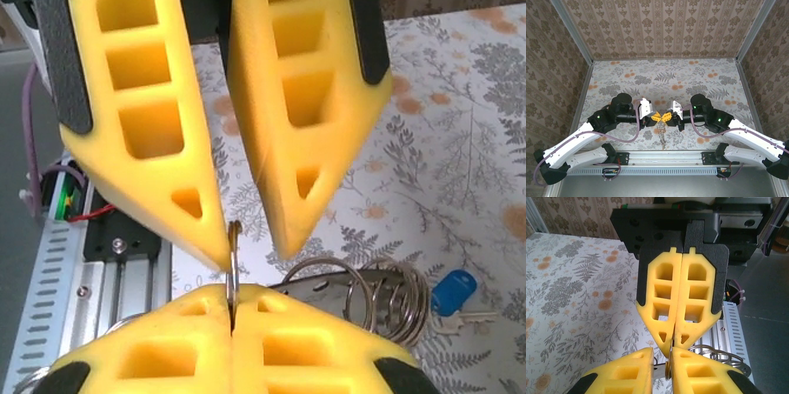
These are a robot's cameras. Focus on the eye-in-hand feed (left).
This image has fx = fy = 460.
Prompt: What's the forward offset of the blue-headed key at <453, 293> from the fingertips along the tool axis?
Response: 203 mm.

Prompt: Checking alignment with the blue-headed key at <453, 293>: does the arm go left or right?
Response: Right.

